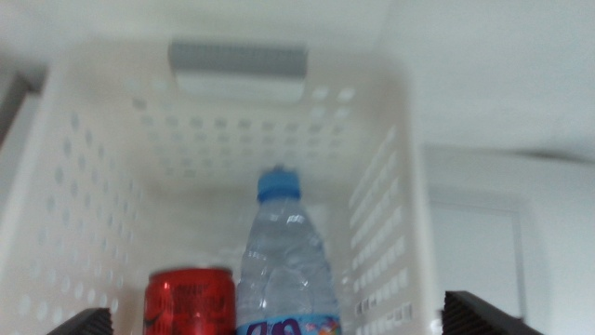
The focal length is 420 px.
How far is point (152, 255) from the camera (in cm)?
31.5
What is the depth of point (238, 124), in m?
0.265
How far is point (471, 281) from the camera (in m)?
0.325
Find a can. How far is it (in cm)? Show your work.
Pixel: (190, 296)
Edge pixels: (144, 301), (235, 301)
Span in the image = 235 - 144 = 91 px
True span ~ 5.4 cm
Depth = focal length * true span / span in the image = 420 * 5.4 / 91 = 24.9 cm
